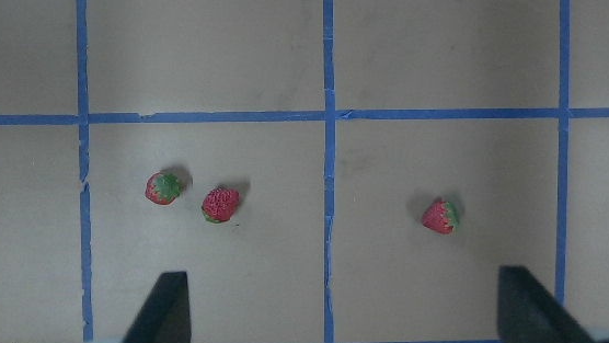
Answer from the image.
Question: How should I move, left or right, to get my gripper in line with the single berry at (439, 215)?
A) right
B) left
Answer: A) right

Question: how much further forward from fingertips to the single berry at (439, 215)
A) 15.4 centimetres
B) 7.3 centimetres
C) 32.6 centimetres
Answer: C) 32.6 centimetres

